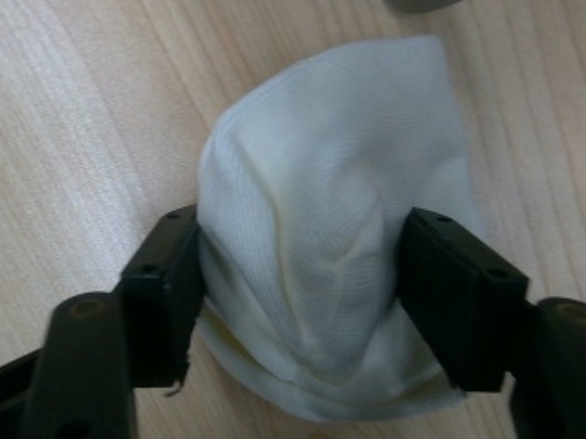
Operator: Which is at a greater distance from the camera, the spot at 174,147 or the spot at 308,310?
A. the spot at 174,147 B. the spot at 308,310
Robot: A
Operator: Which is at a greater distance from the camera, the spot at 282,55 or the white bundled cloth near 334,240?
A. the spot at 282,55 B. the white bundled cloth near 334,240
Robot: A
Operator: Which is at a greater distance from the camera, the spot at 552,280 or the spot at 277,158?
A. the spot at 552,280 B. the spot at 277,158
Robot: A
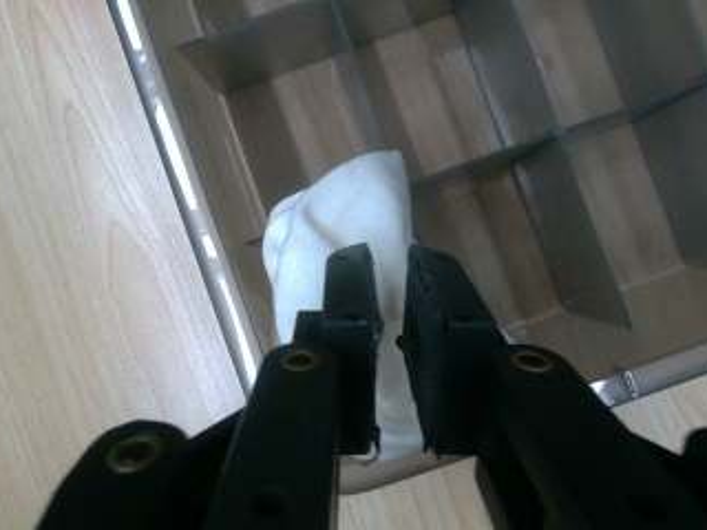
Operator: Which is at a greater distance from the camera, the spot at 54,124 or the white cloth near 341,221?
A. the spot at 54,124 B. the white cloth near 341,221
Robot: A
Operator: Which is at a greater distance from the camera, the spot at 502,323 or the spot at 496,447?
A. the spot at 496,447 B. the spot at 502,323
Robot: B
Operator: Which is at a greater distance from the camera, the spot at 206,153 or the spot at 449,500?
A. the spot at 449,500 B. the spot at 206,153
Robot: A
